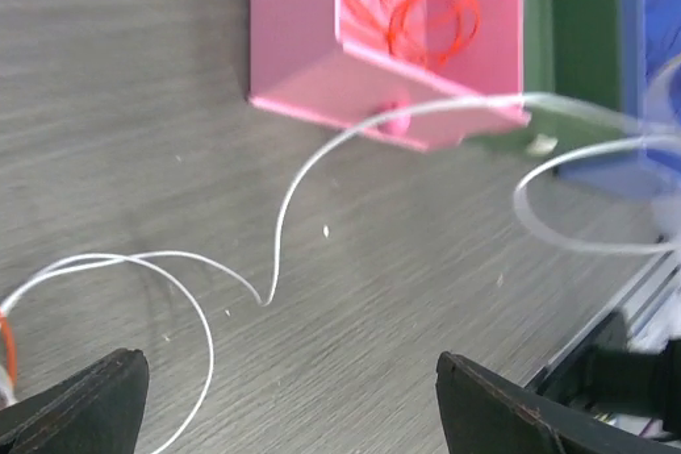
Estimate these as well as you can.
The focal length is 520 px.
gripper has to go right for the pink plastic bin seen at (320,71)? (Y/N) Y
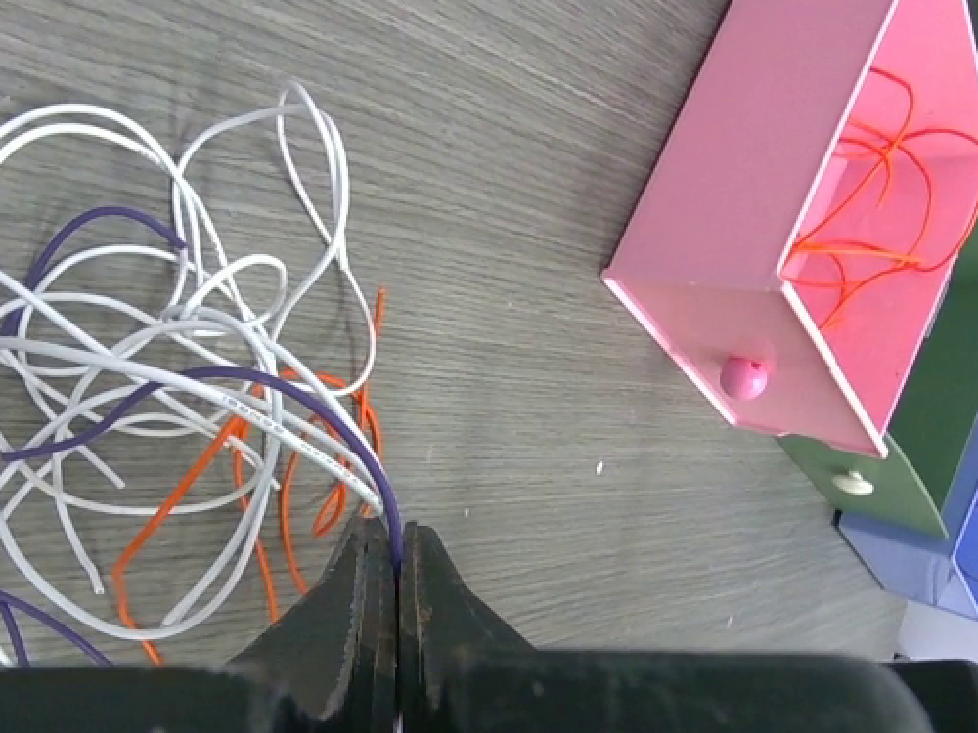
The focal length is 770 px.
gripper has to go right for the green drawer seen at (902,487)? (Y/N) Y
